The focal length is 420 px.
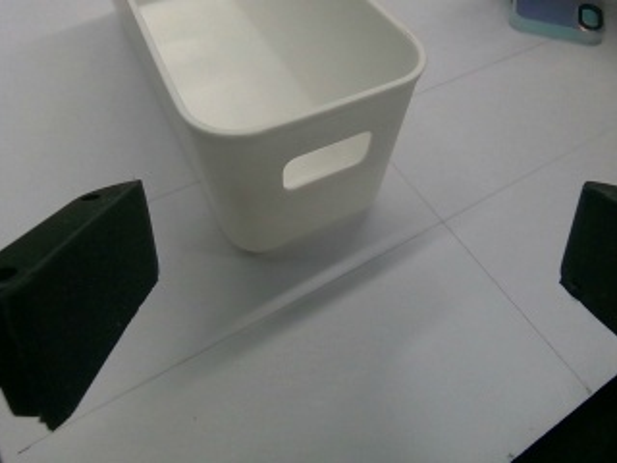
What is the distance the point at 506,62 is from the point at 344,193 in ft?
0.659

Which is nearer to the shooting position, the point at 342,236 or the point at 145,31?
the point at 145,31

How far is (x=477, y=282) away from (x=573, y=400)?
0.067 metres

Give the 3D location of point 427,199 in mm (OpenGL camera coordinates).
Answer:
(69, 19, -241)

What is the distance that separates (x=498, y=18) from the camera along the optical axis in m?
0.338

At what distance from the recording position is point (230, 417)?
7.06 inches

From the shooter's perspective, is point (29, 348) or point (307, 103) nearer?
point (29, 348)

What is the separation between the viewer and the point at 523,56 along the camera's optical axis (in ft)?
1.024

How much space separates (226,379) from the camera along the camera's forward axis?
188 millimetres

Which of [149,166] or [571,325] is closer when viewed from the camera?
[571,325]

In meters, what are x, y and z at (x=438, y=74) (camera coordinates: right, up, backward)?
(0.095, 0.115, -0.300)

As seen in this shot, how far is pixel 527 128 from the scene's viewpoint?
0.272 m

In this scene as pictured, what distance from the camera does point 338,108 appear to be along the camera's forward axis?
0.147 metres

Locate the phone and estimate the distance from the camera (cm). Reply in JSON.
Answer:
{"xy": [562, 18], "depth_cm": 33.3}

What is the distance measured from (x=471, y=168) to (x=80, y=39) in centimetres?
29.4

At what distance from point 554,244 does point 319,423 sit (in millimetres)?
160

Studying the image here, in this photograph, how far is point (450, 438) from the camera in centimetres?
17.5

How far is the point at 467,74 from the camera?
0.985 feet
